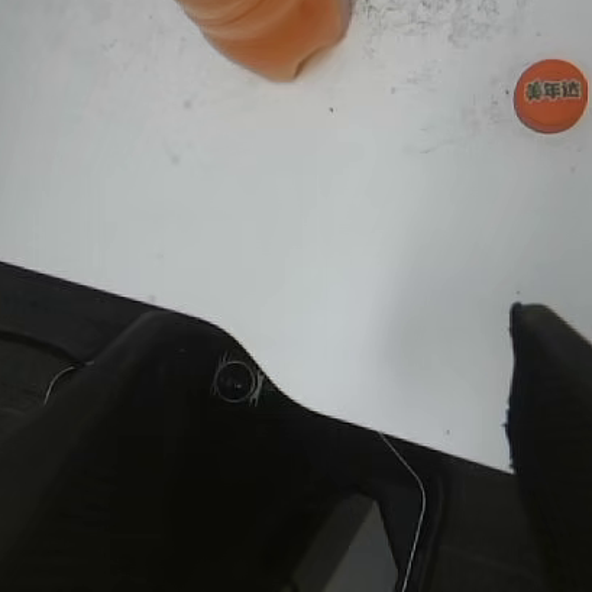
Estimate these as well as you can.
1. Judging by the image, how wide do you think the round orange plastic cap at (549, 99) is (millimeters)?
28
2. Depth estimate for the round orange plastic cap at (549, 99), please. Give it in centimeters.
28.8
